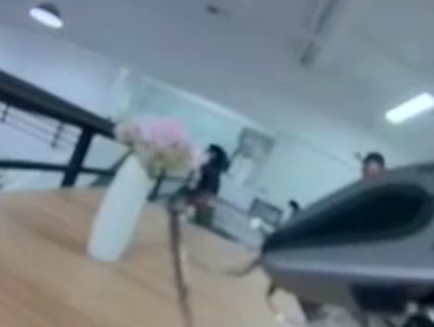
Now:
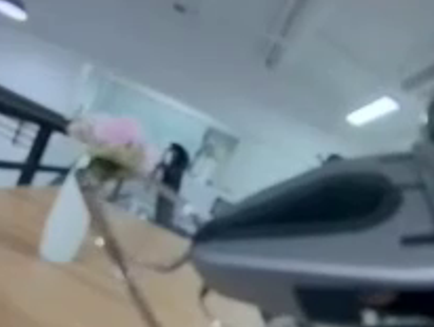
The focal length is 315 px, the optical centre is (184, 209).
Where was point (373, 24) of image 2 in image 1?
[410, 19]
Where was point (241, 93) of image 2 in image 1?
[276, 93]
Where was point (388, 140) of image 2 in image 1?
[427, 139]
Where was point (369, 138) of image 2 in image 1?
[408, 135]
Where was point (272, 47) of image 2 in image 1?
[307, 46]
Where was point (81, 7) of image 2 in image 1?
[114, 12]
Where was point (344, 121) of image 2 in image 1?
[382, 118]
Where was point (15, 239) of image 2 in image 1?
[65, 238]
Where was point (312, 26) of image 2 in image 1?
[347, 23]
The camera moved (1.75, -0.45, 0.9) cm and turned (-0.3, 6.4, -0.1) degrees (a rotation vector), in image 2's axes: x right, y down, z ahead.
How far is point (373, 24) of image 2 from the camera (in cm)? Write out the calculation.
In image 1: (410, 19)
Lens distortion: too large to triangulate
Estimated depth ≈ 296.5 cm
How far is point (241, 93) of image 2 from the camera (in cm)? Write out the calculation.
In image 1: (276, 93)
Lens distortion: too large to triangulate
Estimated depth ≈ 501.5 cm
